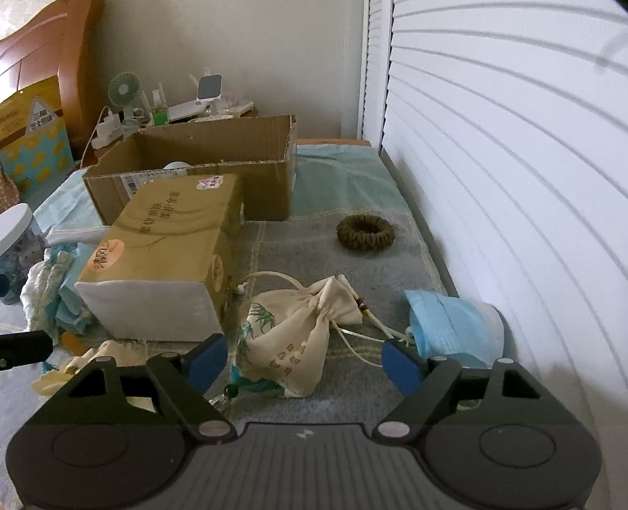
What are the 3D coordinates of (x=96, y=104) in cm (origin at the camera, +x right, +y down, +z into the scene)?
(-69.5, -50.0, 70.7)

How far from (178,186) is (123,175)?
8.0 cm

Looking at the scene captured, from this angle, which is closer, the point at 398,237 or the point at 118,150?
the point at 398,237

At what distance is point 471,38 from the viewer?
6.53 inches

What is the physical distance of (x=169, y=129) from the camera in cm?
34.4

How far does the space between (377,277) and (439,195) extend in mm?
114

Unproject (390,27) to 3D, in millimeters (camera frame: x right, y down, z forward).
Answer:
(117, -344, 354)

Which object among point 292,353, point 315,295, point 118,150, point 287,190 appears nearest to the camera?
point 292,353

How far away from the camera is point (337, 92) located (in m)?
0.869

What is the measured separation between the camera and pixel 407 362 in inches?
3.85

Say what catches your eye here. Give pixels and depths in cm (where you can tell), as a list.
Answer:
- blue face mask (450, 329): 14.9 cm
- grey-blue cloth (344, 268)
- brown scrunchie (365, 232): 24.9 cm

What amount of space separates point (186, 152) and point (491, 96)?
1.161 feet

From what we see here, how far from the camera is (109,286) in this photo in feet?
0.487

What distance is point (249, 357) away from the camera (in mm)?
146

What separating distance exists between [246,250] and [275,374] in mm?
131

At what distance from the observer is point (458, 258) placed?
231 millimetres

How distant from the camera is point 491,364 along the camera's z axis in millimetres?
133

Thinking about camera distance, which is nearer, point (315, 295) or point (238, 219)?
point (315, 295)
